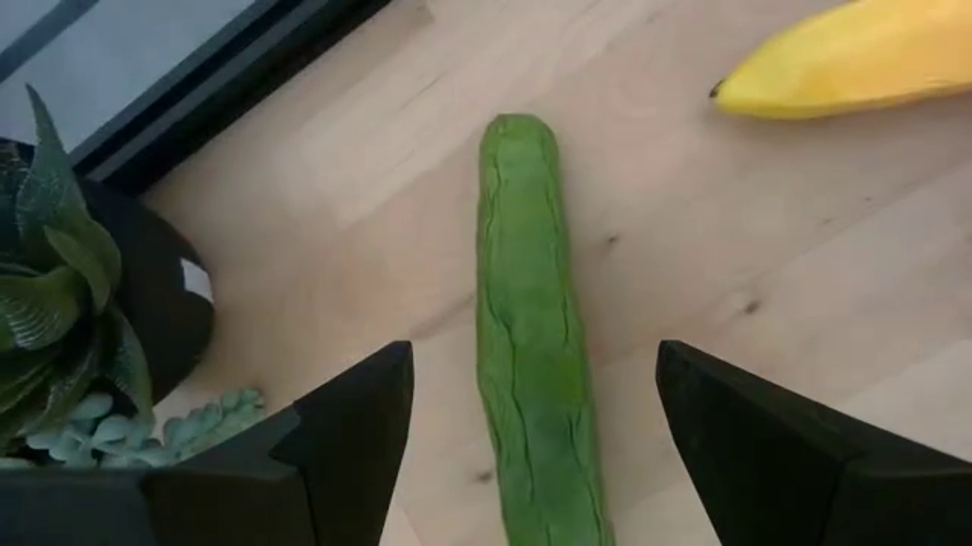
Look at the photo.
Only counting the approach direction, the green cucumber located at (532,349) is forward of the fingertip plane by 3 cm.
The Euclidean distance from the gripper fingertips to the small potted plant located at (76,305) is 12 cm.
